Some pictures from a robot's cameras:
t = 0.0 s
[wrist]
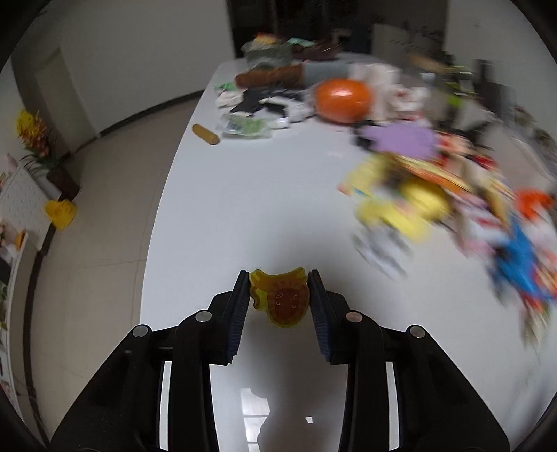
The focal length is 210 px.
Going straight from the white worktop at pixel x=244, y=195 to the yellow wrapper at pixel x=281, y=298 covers 170 millimetres.
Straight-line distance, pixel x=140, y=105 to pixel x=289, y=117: 2884 millimetres.
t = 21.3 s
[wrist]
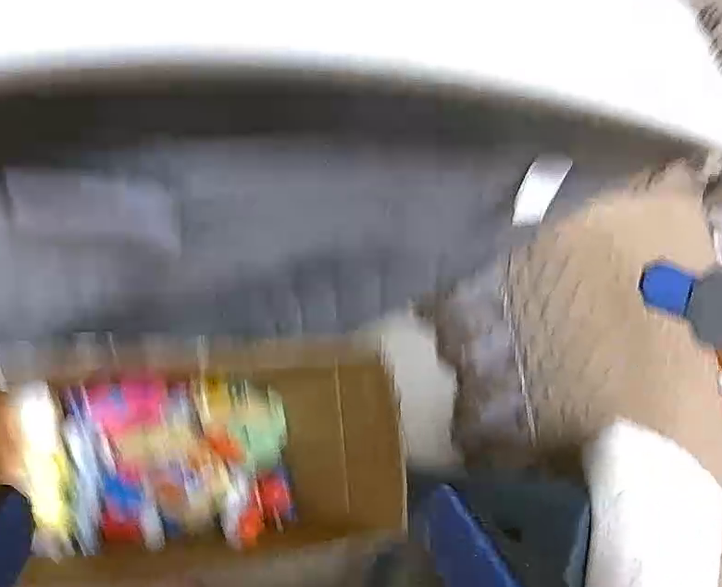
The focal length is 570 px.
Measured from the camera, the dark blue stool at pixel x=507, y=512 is 627 millimetres away.
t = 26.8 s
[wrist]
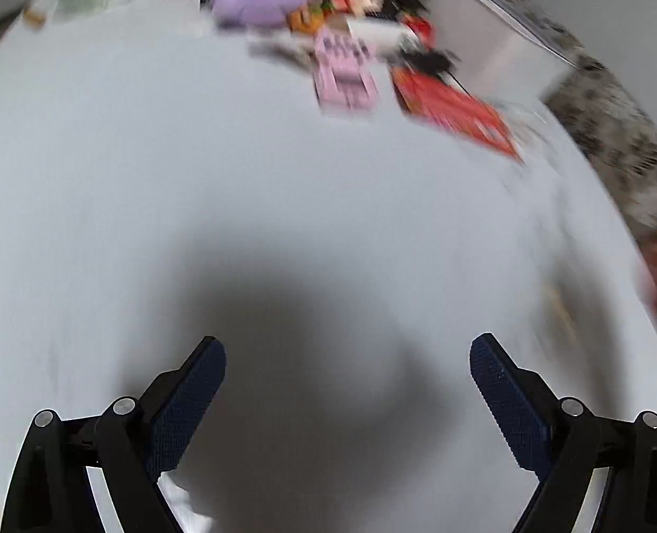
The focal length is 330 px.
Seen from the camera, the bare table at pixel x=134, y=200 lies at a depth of 146 millimetres.
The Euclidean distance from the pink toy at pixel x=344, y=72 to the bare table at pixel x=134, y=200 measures 193 millimetres.
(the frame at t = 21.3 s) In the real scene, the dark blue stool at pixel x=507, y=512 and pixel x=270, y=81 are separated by 603 millimetres, point to point.
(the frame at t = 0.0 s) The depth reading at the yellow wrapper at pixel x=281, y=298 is 110 millimetres.
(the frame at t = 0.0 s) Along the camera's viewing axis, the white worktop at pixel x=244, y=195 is 255 millimetres out.
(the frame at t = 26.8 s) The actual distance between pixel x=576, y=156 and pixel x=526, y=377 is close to 483 millimetres.
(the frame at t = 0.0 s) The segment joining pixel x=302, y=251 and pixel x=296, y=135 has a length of 207 millimetres.
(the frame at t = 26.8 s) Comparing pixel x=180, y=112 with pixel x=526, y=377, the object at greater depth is pixel x=180, y=112.
